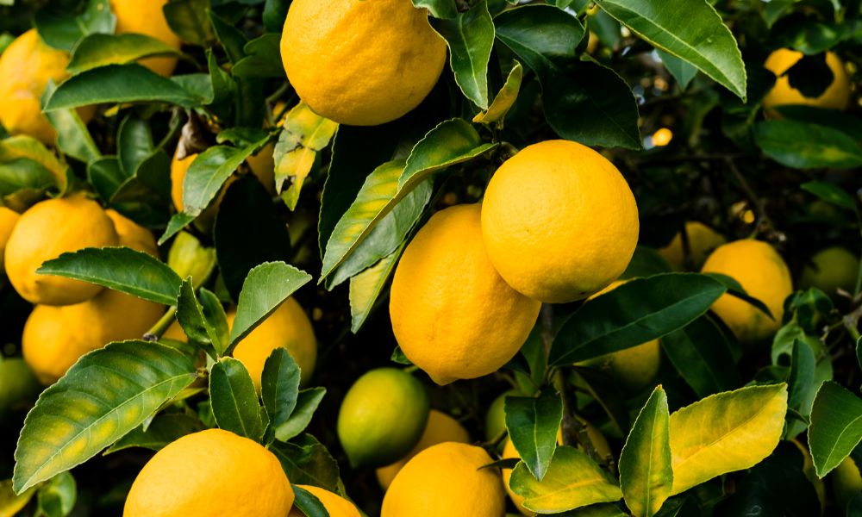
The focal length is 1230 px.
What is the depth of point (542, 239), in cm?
48.1
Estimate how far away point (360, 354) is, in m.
0.787
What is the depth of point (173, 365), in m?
0.556
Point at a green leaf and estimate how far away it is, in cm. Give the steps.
Position in the image: (97, 407)
Edge pixels: (13, 476), (177, 350)
Size in pixels = √((177 - 13)² + (476 - 350)²) = 207 px
Physical size ≈ 8.8 cm
Depth = focal length × physical size / size in pixels = 1230 × 8.8 / 207 = 52.3 cm
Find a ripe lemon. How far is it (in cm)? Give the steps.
Position in the image: (456, 301)
Edge pixels: (434, 214), (475, 376)
Size in pixels = √((475 - 434)² + (376 - 214)²) = 167 px
Physical size ≈ 7.1 cm
Depth = focal length × physical size / size in pixels = 1230 × 7.1 / 167 = 52.3 cm
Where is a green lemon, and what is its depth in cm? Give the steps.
Position in the image: (382, 417)
Edge pixels: (352, 465), (409, 374)
Size in pixels = √((409 - 352)² + (465 - 374)²) = 107 px
Physical size ≈ 5.8 cm
Depth = focal length × physical size / size in pixels = 1230 × 5.8 / 107 = 66.7 cm
